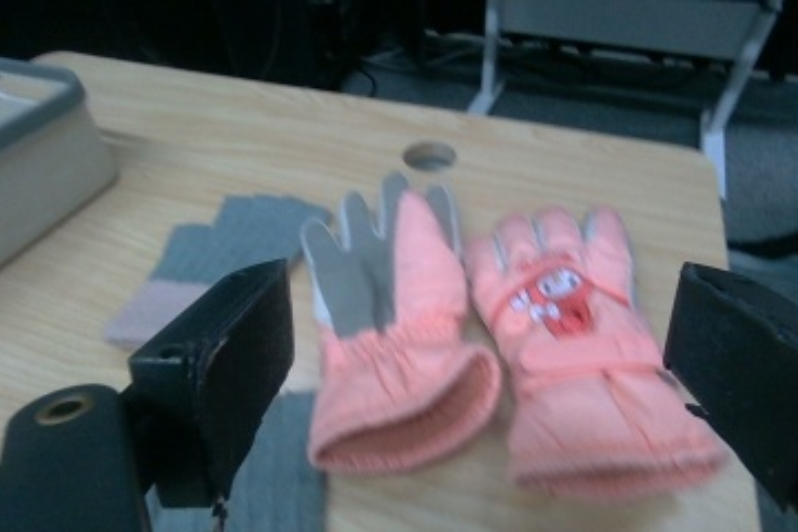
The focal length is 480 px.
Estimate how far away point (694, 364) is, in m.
0.085
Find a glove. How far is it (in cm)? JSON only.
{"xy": [610, 442], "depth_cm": 20.2}
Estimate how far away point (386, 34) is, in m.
1.968
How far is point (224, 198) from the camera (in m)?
0.401
